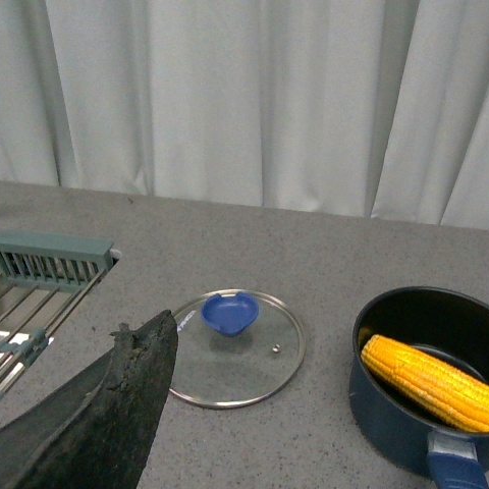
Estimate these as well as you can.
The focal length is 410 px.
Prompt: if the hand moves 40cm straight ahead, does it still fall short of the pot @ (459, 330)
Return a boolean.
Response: False

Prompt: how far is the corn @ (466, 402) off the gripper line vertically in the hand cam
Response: 21.1cm down

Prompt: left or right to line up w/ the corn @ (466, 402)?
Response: Right

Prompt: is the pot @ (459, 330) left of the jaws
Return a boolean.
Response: False

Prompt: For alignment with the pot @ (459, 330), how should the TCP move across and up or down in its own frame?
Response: 15.6cm right, 22.6cm down

